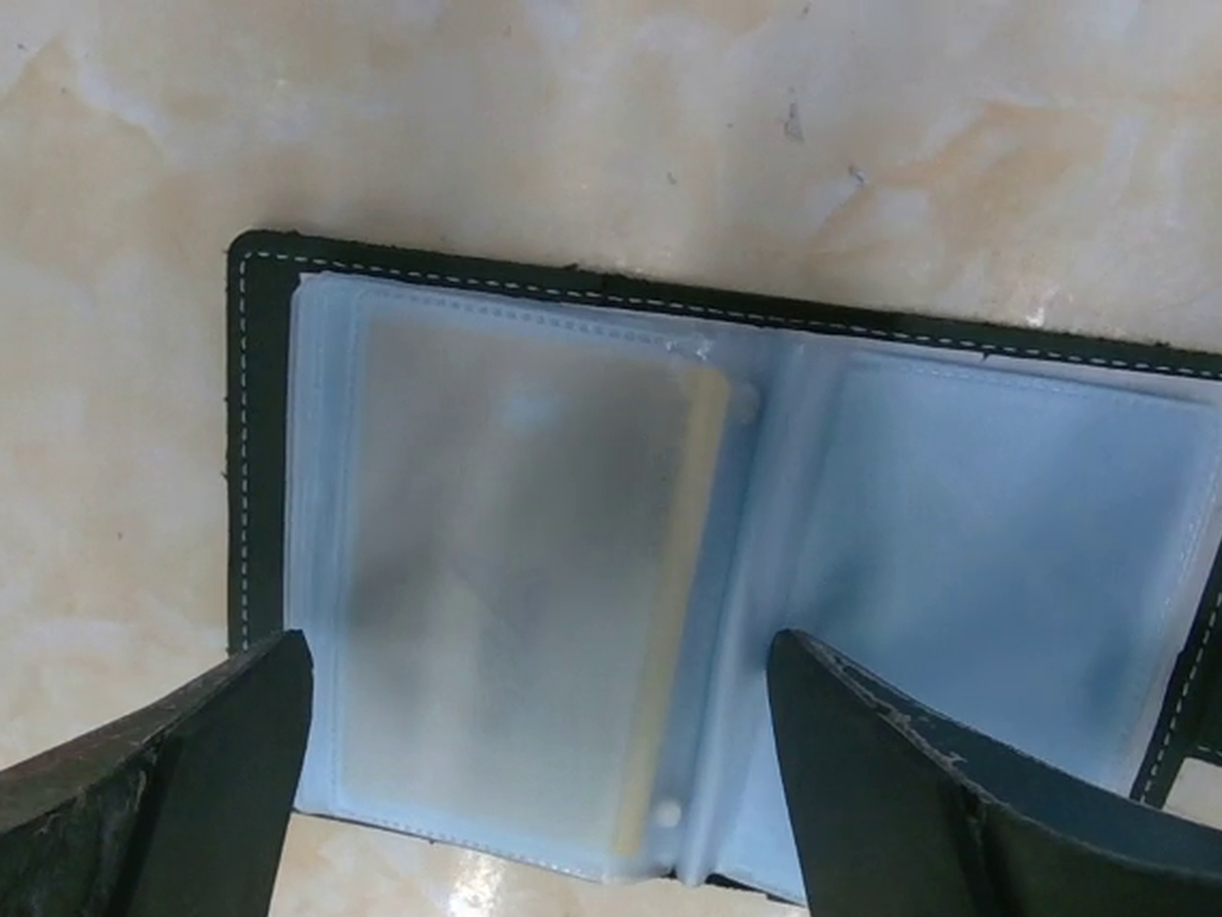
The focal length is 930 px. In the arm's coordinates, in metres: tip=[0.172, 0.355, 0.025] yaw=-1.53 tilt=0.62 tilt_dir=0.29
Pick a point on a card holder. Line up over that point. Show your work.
Card holder: at (982, 514)
Going straight down, the gripper lands at: (539, 647)
Error right in the image: about 0.065 m
Error up in the image: about 0.025 m
Image right, in the arm's axes = (cos(yaw), sin(yaw)) = (cos(-1.53), sin(-1.53)) = (0.041, -0.999)
Image up, in the arm's axes = (-sin(yaw), cos(yaw)) = (0.999, 0.041)
Move = error right * image right + error up * image up = 0.065 * (0.041, -0.999) + 0.025 * (0.999, 0.041) = (0.028, -0.064) m
Target = tip + move = (0.172, 0.355) + (0.028, -0.064) = (0.200, 0.291) m
Length of the move = sqrt(0.028^2 + (-0.064)^2) = 0.070 m
Lined up before moving (within 0.02 m)? 0.070 >= 0.02, so no
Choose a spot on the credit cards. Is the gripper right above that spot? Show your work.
Credit cards: at (512, 535)
Going straight down, the gripper lands at: (539, 647)
Error right in the image: about -0.004 m
Error up in the image: about 0.018 m
Image right, in the arm's axes = (cos(yaw), sin(yaw)) = (cos(-1.53), sin(-1.53)) = (0.041, -0.999)
Image up, in the arm's axes = (-sin(yaw), cos(yaw)) = (0.999, 0.041)
Move = error right * image right + error up * image up = -0.004 * (0.041, -0.999) + 0.018 * (0.999, 0.041) = (0.018, 0.005) m
Target = tip + move = (0.172, 0.355) + (0.018, 0.005) = (0.190, 0.360) m
Length of the move = sqrt(0.018^2 + 0.005^2) = 0.019 m
Lined up (within 0.02 m)? 0.019 < 0.02, so yes
